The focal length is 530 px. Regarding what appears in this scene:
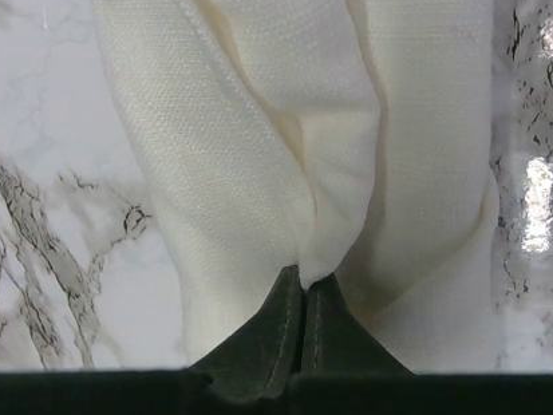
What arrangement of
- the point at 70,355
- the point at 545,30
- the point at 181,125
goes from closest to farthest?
1. the point at 545,30
2. the point at 181,125
3. the point at 70,355

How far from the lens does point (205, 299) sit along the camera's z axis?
160 mm

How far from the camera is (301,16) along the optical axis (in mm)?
112

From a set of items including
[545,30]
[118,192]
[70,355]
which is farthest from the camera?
[70,355]

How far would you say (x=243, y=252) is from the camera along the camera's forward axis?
147mm

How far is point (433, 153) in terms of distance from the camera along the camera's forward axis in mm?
122

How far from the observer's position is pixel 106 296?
19.9 centimetres

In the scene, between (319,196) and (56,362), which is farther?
(56,362)

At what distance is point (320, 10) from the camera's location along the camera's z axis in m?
0.111

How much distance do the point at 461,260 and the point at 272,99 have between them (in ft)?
0.207

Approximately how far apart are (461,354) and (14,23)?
16.0 cm

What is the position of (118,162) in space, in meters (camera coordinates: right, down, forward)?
(-0.049, -0.014, 0.169)

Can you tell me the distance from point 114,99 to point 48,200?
0.061 metres

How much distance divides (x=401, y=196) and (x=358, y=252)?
2.0cm

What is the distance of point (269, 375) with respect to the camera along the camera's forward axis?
77mm

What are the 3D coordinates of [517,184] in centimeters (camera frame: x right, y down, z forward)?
(6.1, -0.6, 12.8)

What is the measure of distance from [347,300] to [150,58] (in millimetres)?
82

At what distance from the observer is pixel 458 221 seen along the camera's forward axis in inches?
4.99

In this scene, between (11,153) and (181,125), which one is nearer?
(181,125)

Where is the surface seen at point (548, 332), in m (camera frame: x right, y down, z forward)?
(0.078, 0.036, 0.143)

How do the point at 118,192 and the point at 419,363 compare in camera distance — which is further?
the point at 118,192

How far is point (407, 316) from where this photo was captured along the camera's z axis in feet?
0.462
